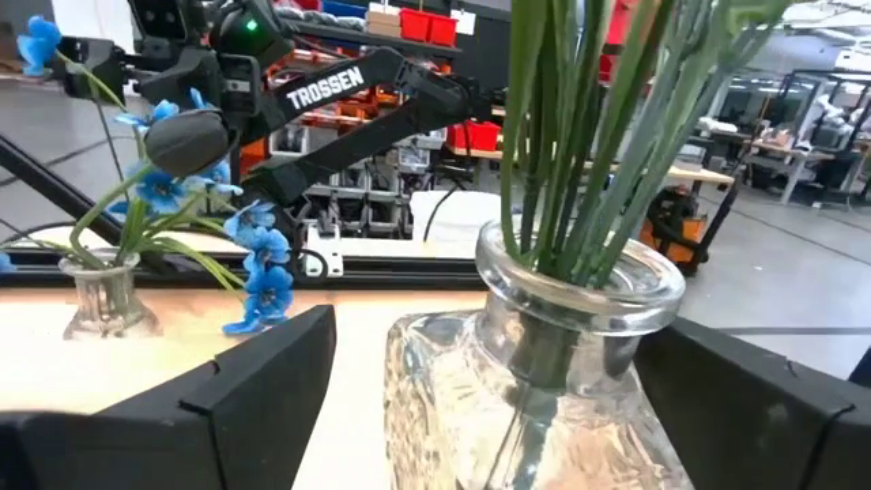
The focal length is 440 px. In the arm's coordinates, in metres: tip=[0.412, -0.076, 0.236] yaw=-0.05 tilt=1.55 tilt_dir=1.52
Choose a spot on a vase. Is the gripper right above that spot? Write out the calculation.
Vase: at (546, 368)
Spot straight below the gripper: (480, 321)
Offset right in the picture ≈ 0.013 m
Offset up in the picture ≈ -0.015 m
Picture right, in the arm's axes = (cos(yaw), sin(yaw)) = (cos(-0.05), sin(-0.05)) = (0.999, -0.050)
Picture up, in the arm's axes = (-sin(yaw), cos(yaw)) = (0.050, 0.999)
Move = offset right × picture right + offset up × picture up = 0.013 × (0.999, -0.050) + (-0.015) × (0.050, 0.999) = (0.012, -0.016) m
New position = tip + move = (0.412, -0.076) + (0.012, -0.016) = (0.424, -0.092) m
Length of the move = √(0.012² + (-0.016)²) = 0.02000 m
Lined up (within 0.02 m)? 0.02000 ≥ 0.02, so no
